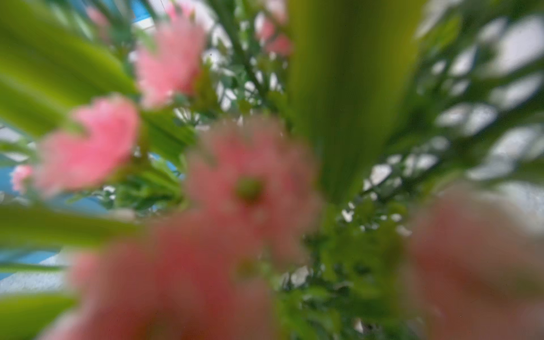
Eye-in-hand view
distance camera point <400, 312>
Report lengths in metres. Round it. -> About 0.08m.
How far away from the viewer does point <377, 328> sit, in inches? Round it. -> About 3in.
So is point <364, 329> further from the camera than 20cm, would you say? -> No.
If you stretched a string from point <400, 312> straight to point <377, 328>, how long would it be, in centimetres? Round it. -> About 1cm.
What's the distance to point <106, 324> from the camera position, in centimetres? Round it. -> About 6cm.
